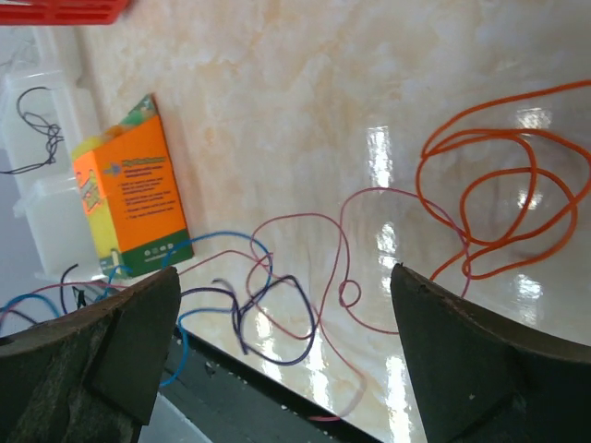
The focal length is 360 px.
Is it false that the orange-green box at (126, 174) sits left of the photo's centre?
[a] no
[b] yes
a
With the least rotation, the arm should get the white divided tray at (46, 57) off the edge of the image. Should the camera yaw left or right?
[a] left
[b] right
b
